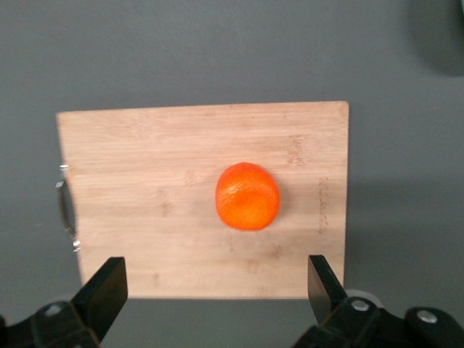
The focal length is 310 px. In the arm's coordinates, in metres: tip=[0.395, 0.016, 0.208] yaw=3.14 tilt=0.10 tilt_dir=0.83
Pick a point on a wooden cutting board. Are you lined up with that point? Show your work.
Wooden cutting board: at (145, 166)
Where the gripper would land: (237, 197)
Error right in the image ≈ -0.113 m
Error up in the image ≈ 0.021 m
Image right, in the arm's axes = (cos(yaw), sin(yaw)) = (cos(3.14), sin(3.14)) = (-1.000, 0.002)
Image up, in the arm's axes = (-sin(yaw), cos(yaw)) = (-0.002, -1.000)
Move = error right · image right + error up · image up = -0.113 · (-1.000, 0.002) + 0.021 · (-0.002, -1.000) = (0.113, -0.021) m
New position = tip + move = (0.395, 0.016) + (0.113, -0.021) = (0.508, -0.005) m
Length of the move = √(0.113² + (-0.021)²) = 0.115 m
Lined up (within 0.02 m)? 0.115 ≥ 0.02, so no
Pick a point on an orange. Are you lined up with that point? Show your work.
Orange: at (247, 190)
Where the gripper would land: (237, 197)
Error right in the image ≈ 0.009 m
Error up in the image ≈ 0.007 m
Image right, in the arm's axes = (cos(yaw), sin(yaw)) = (cos(3.14), sin(3.14)) = (-1.000, 0.002)
Image up, in the arm's axes = (-sin(yaw), cos(yaw)) = (-0.002, -1.000)
Move = error right · image right + error up · image up = 0.009 · (-1.000, 0.002) + 0.007 · (-0.002, -1.000) = (-0.009, -0.007) m
New position = tip + move = (0.395, 0.016) + (-0.009, -0.007) = (0.386, 0.009) m
Length of the move = √((-0.009)² + (-0.007)²) = 0.011 m
Lined up (within 0.02 m)? 0.011 < 0.02, so yes
